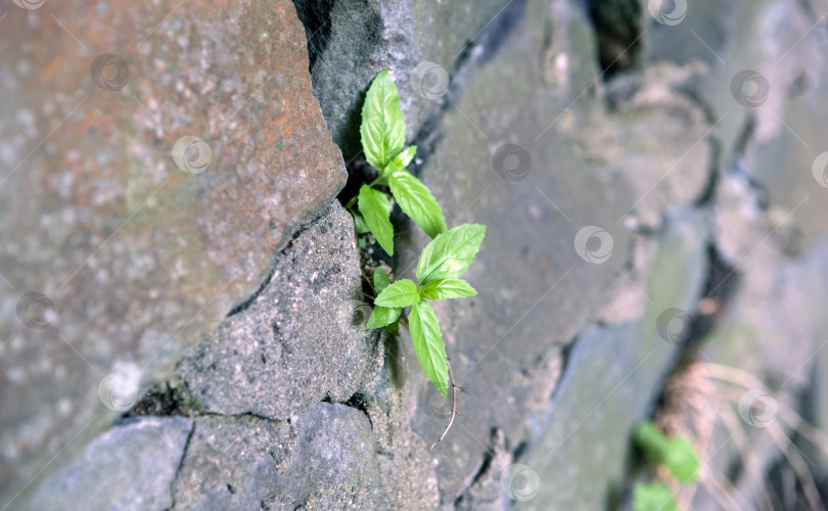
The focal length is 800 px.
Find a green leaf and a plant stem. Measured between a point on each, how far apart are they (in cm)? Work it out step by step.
Green leaf: pixel (382, 122), depth ≈ 30.0 cm
Plant stem: pixel (453, 406), depth ≈ 33.5 cm
Offset in the image plane ≈ 11.6 cm
Depth offset = 33.5 - 30.0 = 3.5 cm
Distance = sqrt(offset in the image plane^2 + depth offset^2) = sqrt(11.6^2 + 3.5^2) = 12.1 cm
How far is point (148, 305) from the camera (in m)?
0.23
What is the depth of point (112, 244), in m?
0.23
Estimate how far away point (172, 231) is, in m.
0.24
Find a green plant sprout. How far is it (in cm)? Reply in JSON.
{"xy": [422, 214], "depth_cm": 30.5}
